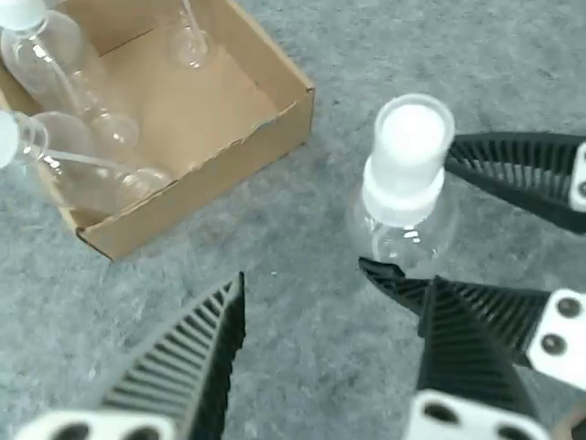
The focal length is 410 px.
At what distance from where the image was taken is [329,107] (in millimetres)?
337

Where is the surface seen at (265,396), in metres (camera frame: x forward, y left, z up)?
(0.254, 0.016, -0.106)

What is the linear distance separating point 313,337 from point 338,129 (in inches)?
6.34

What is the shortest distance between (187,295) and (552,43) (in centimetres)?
37.1

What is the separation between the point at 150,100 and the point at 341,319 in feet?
0.812

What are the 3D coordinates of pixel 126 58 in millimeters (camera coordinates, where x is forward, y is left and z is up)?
(377, 150, 150)

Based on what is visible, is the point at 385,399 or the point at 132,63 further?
the point at 132,63

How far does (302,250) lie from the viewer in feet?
0.949

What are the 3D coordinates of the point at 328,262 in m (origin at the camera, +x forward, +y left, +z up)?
(0.286, -0.026, -0.027)

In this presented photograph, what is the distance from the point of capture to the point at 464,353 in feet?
0.286

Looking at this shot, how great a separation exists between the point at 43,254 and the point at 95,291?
0.161 ft

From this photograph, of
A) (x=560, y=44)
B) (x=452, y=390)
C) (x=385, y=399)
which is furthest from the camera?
(x=560, y=44)

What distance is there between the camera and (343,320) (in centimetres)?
27.4

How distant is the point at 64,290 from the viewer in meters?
0.282

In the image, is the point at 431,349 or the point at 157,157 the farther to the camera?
the point at 157,157

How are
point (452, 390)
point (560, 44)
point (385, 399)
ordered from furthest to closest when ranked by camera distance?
point (560, 44) > point (385, 399) > point (452, 390)

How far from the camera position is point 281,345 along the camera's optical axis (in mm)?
266

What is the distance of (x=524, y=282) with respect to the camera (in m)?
0.281

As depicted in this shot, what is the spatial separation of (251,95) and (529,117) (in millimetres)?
228

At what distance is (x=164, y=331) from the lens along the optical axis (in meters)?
0.100

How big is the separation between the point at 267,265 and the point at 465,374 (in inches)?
8.31

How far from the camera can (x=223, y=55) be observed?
371mm
